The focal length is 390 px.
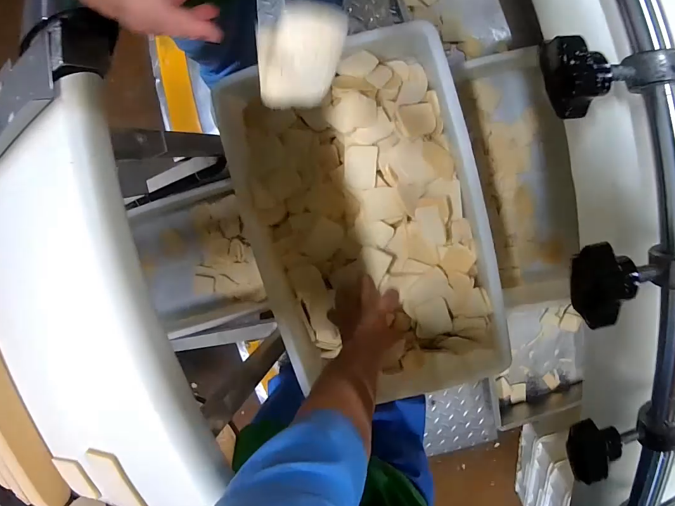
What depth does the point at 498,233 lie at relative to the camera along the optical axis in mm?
1022

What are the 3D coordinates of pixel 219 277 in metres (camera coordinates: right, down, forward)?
(-0.376, 0.076, 1.203)

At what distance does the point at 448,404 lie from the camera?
1.146 m

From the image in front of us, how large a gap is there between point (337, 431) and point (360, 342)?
0.762 feet

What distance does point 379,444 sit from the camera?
0.804 m

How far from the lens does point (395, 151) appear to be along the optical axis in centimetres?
64.5

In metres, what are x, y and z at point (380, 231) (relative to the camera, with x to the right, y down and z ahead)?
(0.076, -0.037, 0.688)

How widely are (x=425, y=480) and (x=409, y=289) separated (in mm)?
419

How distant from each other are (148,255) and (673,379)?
1249mm

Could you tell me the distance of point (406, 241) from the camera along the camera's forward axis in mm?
695

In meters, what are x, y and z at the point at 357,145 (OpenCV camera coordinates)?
(0.032, -0.182, 0.642)

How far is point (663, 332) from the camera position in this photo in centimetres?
13.9

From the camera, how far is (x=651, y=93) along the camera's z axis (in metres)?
0.120

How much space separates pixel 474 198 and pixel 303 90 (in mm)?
404

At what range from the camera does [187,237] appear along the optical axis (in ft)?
3.862

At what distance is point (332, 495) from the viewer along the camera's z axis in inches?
8.82
